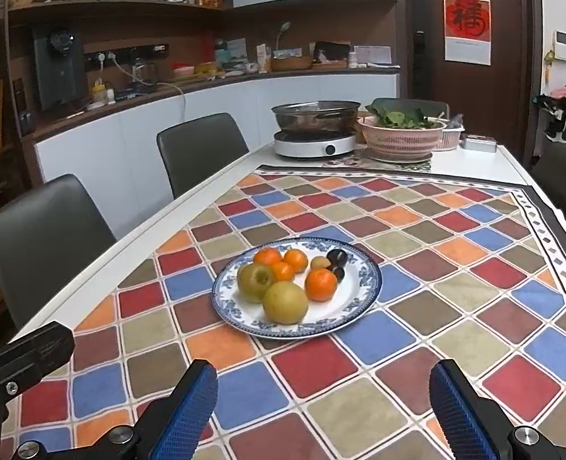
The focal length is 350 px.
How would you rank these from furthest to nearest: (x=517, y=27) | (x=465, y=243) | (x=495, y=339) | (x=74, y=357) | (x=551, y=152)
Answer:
1. (x=517, y=27)
2. (x=551, y=152)
3. (x=465, y=243)
4. (x=74, y=357)
5. (x=495, y=339)

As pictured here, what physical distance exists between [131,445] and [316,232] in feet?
1.76

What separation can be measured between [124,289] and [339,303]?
0.33m

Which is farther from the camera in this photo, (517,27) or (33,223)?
(517,27)

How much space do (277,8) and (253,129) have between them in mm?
894

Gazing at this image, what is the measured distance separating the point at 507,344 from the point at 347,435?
0.21 m

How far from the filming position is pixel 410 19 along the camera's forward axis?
1.99m

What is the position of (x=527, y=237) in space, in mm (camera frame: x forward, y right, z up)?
(513, 428, -4)

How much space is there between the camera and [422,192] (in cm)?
71.7

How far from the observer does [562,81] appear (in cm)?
162.8

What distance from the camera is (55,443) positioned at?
0.26 metres

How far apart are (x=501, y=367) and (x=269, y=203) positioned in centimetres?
55.0

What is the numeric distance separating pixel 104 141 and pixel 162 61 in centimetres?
96.6

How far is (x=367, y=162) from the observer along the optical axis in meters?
0.95

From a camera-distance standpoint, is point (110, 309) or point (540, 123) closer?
point (110, 309)

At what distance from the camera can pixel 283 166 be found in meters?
0.98

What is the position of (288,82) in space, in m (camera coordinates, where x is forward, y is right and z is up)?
(2.076, 0.017, 0.928)

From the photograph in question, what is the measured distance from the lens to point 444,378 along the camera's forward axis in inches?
3.79

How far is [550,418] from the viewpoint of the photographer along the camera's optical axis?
0.719 ft

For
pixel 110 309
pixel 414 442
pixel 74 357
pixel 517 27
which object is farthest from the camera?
pixel 517 27

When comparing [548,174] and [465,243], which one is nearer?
[465,243]

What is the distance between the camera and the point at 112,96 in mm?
1500

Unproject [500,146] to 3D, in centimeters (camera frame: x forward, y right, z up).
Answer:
(110.0, 78.8, 33.4)
